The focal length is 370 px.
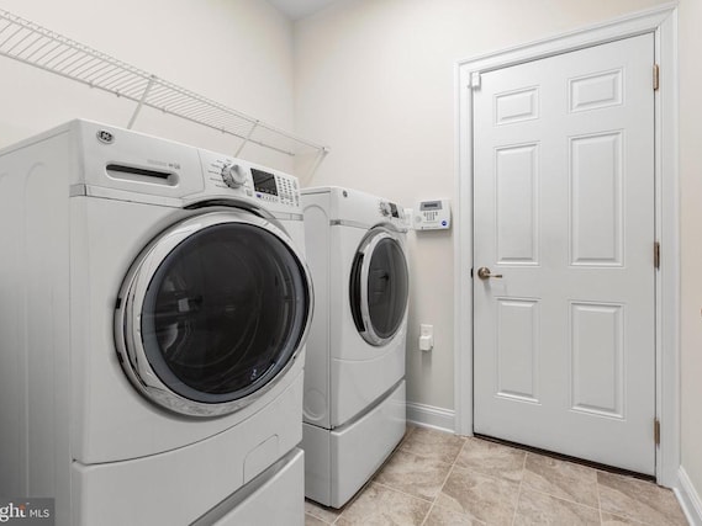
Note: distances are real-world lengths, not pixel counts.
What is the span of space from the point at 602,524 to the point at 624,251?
3.64 ft

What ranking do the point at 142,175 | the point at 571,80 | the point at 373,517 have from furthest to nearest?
the point at 571,80 > the point at 373,517 > the point at 142,175

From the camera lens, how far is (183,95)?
6.02 feet

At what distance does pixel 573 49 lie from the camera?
5.65ft

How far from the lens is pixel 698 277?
1.29 metres

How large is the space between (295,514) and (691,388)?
1541 millimetres

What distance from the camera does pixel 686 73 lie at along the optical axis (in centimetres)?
141

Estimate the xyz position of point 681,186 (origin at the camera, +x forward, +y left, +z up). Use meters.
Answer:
(1.47, -1.38, 0.32)

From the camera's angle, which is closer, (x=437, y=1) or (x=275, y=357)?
(x=275, y=357)

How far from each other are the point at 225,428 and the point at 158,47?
181 centimetres

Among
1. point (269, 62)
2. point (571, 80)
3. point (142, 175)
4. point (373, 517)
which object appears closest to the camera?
point (142, 175)

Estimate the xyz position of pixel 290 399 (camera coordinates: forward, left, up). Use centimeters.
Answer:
(116, 19, -43)

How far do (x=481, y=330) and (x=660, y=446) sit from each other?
34.3 inches

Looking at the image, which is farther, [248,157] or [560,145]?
[248,157]

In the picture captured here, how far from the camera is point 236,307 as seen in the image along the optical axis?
0.98 metres

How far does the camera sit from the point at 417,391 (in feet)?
6.98

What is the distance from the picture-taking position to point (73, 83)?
1.56m

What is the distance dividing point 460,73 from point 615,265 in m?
1.27

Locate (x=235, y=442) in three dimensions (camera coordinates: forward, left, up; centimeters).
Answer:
(98, 31, -48)

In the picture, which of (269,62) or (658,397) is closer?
(658,397)

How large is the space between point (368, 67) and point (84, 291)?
7.03 ft

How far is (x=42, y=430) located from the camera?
84 centimetres

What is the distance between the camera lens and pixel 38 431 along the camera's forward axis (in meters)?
0.85
